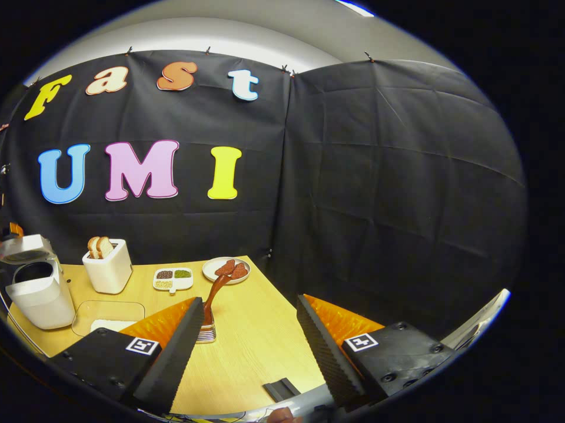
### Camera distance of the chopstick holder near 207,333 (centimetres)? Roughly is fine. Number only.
32

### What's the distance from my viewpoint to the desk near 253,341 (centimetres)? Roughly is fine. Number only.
36

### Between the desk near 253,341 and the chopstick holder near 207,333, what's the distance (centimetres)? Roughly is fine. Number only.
12

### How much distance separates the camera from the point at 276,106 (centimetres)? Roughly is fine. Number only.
102

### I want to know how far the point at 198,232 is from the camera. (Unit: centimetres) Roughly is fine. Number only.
86

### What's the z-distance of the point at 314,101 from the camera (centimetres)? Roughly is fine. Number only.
91

